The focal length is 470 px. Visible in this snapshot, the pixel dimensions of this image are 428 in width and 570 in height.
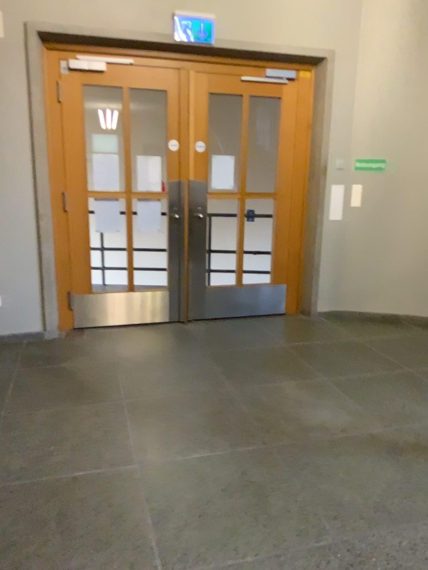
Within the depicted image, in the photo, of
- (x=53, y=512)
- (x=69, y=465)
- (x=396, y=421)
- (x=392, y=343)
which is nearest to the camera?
(x=53, y=512)

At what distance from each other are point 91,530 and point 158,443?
0.65m

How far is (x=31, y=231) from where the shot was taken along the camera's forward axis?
12.5ft

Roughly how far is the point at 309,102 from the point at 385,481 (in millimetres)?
3302

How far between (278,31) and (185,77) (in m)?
0.90

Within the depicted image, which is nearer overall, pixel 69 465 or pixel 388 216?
pixel 69 465

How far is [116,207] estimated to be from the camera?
4.15 metres

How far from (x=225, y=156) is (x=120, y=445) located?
2.80 meters

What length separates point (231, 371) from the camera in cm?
338

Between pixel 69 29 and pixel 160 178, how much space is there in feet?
4.38

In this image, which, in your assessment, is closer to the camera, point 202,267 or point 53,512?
point 53,512

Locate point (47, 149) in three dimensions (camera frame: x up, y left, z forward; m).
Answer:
(1.01, 1.29, 3.66)

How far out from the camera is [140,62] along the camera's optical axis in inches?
153

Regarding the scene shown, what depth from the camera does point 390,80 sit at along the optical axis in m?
4.25

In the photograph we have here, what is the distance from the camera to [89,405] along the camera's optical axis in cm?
285

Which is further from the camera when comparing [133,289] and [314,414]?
[133,289]

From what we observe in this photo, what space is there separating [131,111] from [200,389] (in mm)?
2407

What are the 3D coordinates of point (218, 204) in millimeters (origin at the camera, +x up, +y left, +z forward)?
(688, -50, 4383)

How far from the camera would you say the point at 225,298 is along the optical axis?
4.59m

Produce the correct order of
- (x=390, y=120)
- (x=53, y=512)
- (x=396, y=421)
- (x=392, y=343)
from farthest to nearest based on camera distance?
(x=390, y=120) > (x=392, y=343) > (x=396, y=421) > (x=53, y=512)

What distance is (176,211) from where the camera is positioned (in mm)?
4258

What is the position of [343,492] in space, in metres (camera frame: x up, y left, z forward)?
(-0.95, -0.58, 2.10)

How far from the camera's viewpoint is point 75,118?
3861 mm
